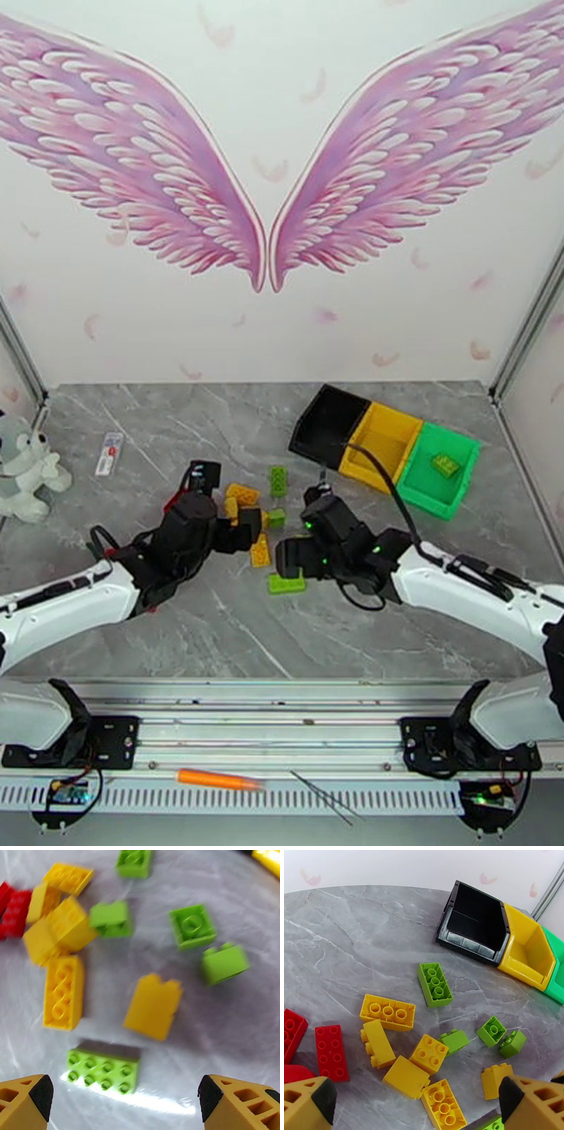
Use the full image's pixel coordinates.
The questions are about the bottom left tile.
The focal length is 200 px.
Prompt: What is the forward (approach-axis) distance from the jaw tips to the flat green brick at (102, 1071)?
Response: 5 cm in the pointing direction.

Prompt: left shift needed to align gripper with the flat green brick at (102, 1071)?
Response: yes

